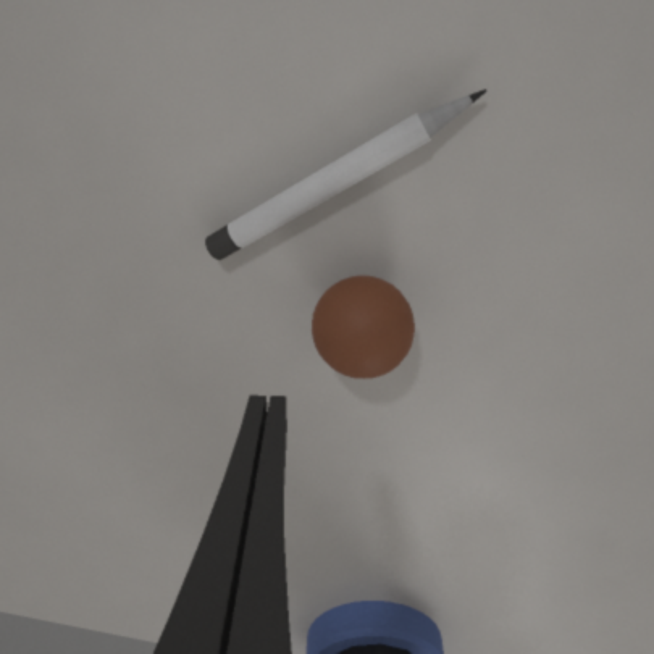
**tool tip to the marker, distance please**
0.120 meters

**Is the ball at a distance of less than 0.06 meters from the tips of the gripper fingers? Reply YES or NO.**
NO

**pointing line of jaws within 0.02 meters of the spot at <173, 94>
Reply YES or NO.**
NO

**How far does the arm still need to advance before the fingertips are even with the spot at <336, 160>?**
0.124 meters

